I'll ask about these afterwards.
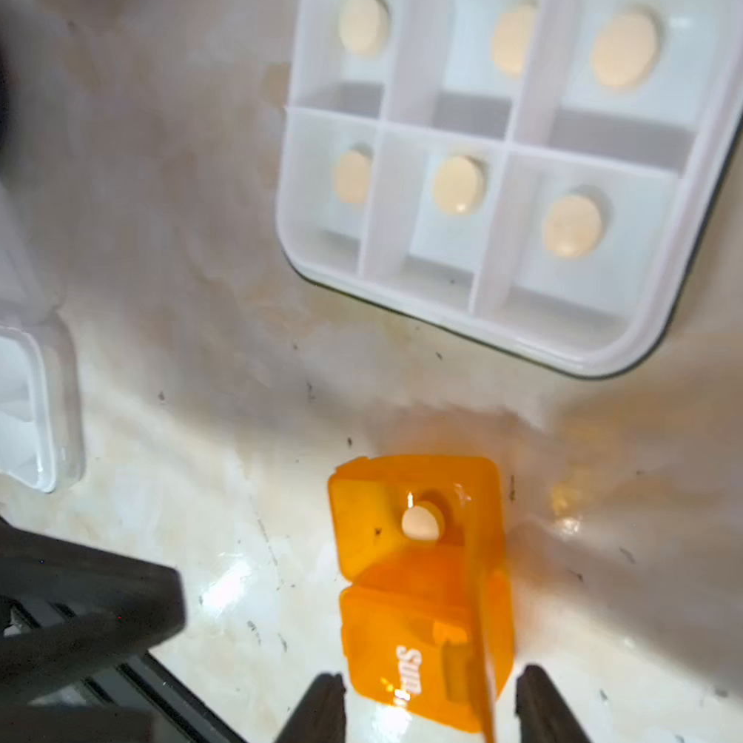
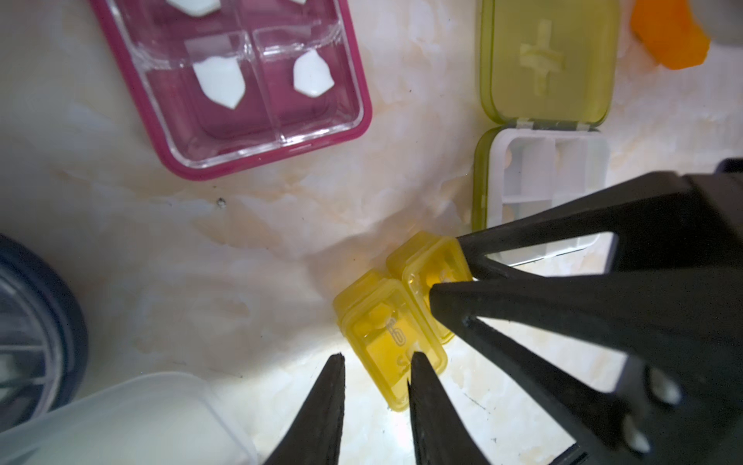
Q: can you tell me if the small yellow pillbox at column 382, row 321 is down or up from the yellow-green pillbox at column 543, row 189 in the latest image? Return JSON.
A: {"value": "down"}
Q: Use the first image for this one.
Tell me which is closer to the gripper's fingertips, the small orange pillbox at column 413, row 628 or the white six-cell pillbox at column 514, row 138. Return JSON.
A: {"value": "small orange pillbox"}
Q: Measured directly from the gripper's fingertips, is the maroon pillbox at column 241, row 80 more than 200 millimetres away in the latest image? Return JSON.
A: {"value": false}
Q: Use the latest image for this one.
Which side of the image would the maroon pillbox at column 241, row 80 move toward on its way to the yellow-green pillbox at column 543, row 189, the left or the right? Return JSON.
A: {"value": "right"}
